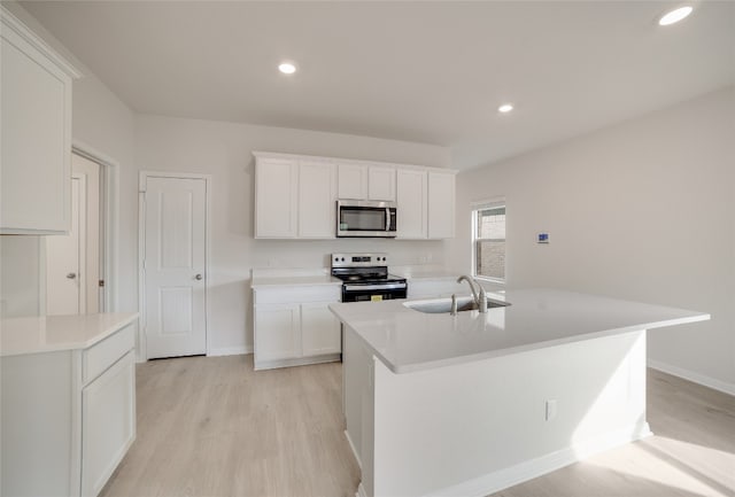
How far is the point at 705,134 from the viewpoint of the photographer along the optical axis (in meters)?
2.76

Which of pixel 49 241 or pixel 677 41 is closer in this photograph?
pixel 677 41

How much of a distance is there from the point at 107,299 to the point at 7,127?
6.79 ft

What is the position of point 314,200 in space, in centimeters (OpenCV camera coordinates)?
(-61, -55, 344)

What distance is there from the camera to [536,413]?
5.49 feet

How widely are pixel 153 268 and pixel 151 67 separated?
195 cm

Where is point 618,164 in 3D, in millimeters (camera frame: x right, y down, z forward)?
(2851, -952, 3434)

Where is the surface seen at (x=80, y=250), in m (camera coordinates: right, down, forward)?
(-3.09, 0.02, 3.26)

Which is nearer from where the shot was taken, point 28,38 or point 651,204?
point 28,38

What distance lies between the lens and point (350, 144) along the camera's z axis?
3898 mm

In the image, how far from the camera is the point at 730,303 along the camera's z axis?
8.55ft

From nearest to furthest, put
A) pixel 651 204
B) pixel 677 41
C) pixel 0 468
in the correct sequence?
1. pixel 0 468
2. pixel 677 41
3. pixel 651 204

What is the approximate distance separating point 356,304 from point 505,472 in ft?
3.96

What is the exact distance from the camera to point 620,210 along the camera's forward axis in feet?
11.2

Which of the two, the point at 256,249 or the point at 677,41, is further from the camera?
the point at 256,249

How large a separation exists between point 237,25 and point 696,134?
401 centimetres

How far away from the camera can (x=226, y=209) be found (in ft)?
11.4

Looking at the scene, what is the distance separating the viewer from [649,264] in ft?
10.4

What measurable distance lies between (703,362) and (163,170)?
5.66 m

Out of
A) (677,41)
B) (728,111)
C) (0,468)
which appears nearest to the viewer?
(0,468)

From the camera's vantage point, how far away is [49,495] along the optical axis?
4.18 feet

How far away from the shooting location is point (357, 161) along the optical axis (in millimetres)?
3594

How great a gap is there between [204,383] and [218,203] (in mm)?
1895
